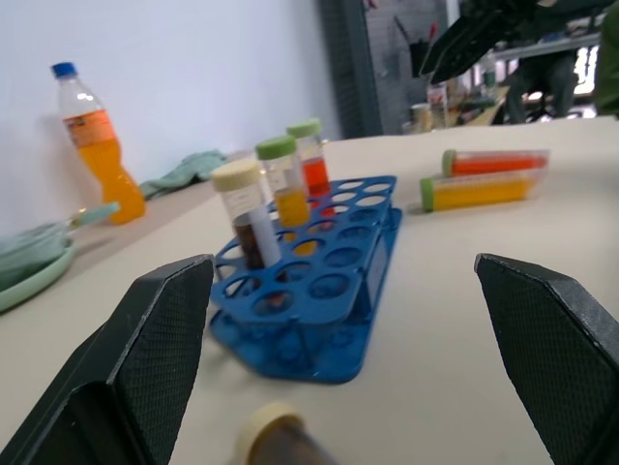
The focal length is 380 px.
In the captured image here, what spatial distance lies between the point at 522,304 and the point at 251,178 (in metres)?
0.197

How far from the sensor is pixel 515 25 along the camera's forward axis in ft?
1.161

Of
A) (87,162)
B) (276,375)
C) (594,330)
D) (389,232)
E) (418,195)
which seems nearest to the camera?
(594,330)

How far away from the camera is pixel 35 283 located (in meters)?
0.428

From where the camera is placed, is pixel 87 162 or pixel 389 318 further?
pixel 87 162

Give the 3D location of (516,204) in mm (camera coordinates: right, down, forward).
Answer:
(206, -27, 377)

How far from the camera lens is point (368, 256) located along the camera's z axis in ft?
0.851

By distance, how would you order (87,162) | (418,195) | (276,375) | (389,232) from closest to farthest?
(276,375) < (389,232) < (418,195) < (87,162)

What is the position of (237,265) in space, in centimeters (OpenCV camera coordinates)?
(-5.4, 2.5, 28.8)

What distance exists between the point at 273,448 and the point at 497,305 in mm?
119

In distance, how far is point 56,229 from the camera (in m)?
0.483

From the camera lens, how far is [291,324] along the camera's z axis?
21.2 cm

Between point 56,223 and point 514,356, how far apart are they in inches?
22.01

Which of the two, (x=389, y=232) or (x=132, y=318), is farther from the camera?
(x=389, y=232)

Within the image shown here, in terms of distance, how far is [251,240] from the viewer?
26.7cm

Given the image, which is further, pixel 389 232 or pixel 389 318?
pixel 389 232

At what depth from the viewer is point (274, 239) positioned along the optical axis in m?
0.273

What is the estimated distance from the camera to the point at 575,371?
6.4cm

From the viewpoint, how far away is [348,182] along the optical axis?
423 mm

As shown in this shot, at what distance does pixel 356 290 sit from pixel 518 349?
5.79 inches

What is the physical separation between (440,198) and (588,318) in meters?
0.352

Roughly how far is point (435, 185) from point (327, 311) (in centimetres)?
24.5

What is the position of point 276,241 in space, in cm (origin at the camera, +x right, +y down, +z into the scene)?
(-2.4, 0.7, 27.6)
